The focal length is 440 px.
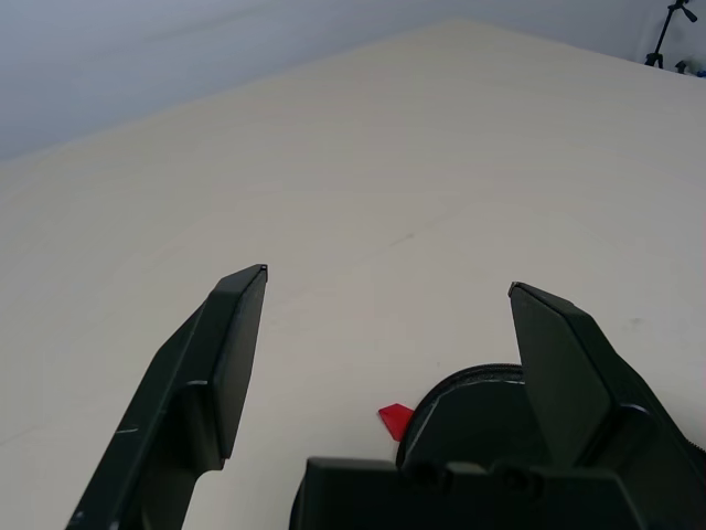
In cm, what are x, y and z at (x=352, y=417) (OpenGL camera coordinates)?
(0.0, -10.7, -31.0)

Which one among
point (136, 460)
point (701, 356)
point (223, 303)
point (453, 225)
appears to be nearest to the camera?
point (136, 460)

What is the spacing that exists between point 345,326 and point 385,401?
0.253ft

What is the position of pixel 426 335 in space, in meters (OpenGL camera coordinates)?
(0.060, -0.055, -0.358)

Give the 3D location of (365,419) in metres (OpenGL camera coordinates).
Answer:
(0.009, -0.107, -0.309)

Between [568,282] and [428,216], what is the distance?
0.152 meters

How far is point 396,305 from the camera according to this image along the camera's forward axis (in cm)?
38.5

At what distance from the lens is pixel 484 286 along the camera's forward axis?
38.8 centimetres

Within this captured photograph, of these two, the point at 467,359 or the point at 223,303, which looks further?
the point at 467,359

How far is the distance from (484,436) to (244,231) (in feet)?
1.025

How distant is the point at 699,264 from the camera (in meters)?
0.376

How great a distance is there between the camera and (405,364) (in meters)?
0.340

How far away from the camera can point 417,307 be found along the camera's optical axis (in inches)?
14.98

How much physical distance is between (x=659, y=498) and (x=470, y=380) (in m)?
0.248

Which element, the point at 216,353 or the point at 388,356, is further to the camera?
the point at 388,356

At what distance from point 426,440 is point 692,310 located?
0.799 feet

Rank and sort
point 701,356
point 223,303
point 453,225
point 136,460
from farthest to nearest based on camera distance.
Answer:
point 453,225 > point 701,356 > point 223,303 > point 136,460

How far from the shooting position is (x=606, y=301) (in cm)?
36.1

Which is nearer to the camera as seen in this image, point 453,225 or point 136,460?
point 136,460

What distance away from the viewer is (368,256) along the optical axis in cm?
42.8

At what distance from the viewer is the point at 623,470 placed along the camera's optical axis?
0.081m

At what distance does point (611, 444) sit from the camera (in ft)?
0.269

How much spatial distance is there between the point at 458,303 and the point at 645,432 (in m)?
0.305
